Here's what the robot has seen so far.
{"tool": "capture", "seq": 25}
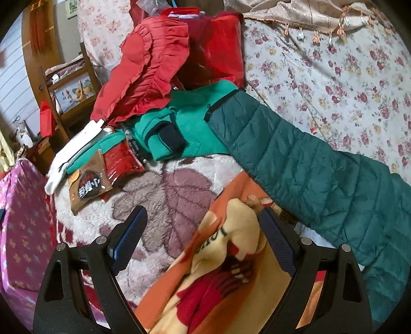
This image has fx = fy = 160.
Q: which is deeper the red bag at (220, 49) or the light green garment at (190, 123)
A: The red bag
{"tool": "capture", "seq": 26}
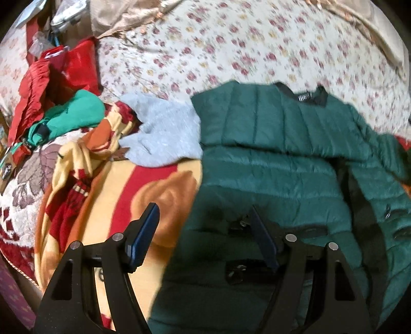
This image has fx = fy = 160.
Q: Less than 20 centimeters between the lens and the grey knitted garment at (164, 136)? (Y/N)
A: N
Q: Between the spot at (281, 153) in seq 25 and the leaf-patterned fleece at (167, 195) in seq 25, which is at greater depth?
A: The spot at (281, 153) in seq 25
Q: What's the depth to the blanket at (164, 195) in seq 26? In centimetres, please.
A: 20.8 centimeters
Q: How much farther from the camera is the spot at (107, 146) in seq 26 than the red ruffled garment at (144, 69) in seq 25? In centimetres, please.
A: 8.3 centimeters
